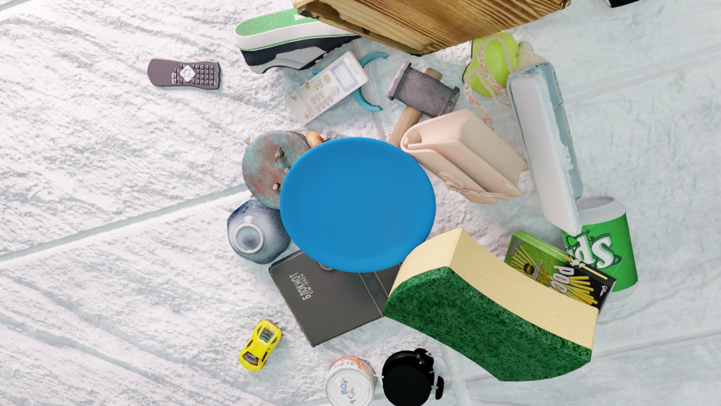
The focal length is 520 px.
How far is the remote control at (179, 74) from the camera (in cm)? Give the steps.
Edges: (147, 72), (220, 75)
Real size across the view: about 11.8 cm
Size in the image = sqrt((220 - 147)^2 + (75 - 72)^2) = 73 px
Distance from the camera = focal length * real size / size in the image = 520 * 11.8 / 73 = 84.1 cm
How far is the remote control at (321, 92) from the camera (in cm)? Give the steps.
Edges: (292, 113), (360, 64)
Real size across the view: about 12.6 cm
Size in the image = sqrt((360 - 292)^2 + (113 - 64)^2) = 84 px
Distance from the camera = focal length * real size / size in the image = 520 * 12.6 / 84 = 78.0 cm
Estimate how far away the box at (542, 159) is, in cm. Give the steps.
Edges: (527, 66), (575, 236)
Real size across the view: about 23.0 cm
Size in the image = sqrt((575 - 527)^2 + (236 - 66)^2) = 177 px
Distance from the camera = focal length * real size / size in the image = 520 * 23.0 / 177 = 67.6 cm
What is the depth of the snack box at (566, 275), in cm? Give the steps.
Edges: (509, 245), (608, 296)
Real size across the view: about 16.1 cm
Size in the image = sqrt((608 - 509)^2 + (296 - 245)^2) = 111 px
Distance from the camera = focal length * real size / size in the image = 520 * 16.1 / 111 = 75.4 cm
